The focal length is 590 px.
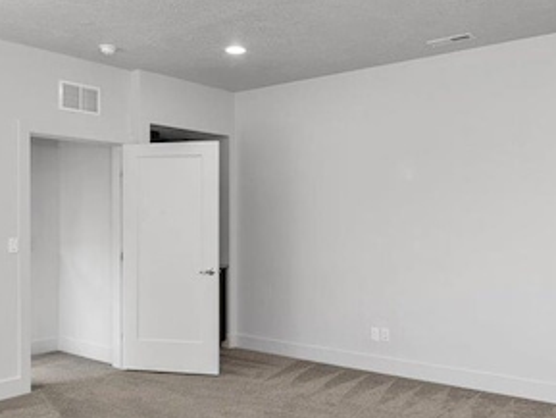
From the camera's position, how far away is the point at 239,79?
6.04 m

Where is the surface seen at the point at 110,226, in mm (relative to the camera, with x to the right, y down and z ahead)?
(-1657, 175, 5799)

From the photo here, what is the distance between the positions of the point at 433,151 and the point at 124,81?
2.93 m

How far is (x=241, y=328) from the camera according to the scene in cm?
660

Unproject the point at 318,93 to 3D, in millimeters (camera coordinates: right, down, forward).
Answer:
(405, -1164, 6007)

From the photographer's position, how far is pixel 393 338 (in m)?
5.47

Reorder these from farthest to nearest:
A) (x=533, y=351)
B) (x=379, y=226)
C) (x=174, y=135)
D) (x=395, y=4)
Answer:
1. (x=174, y=135)
2. (x=379, y=226)
3. (x=533, y=351)
4. (x=395, y=4)

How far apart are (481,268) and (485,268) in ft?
0.10

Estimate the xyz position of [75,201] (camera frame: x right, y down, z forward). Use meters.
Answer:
(-2.16, -0.08, 6.26)

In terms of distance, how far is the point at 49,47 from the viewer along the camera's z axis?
15.8 feet

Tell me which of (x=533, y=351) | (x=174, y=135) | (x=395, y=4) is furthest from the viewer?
(x=174, y=135)

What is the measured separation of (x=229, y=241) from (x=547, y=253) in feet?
11.0

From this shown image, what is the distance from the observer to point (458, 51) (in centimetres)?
509

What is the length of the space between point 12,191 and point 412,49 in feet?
11.4

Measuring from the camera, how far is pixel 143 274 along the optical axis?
5.57 m

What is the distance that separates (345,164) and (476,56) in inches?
60.5

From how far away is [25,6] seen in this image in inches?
153

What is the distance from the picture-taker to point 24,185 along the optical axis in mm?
4764

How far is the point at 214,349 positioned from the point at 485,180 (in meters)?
2.82

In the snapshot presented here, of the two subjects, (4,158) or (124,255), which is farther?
(124,255)

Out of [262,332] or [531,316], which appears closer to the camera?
[531,316]

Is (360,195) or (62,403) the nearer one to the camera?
(62,403)

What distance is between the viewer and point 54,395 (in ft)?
15.5
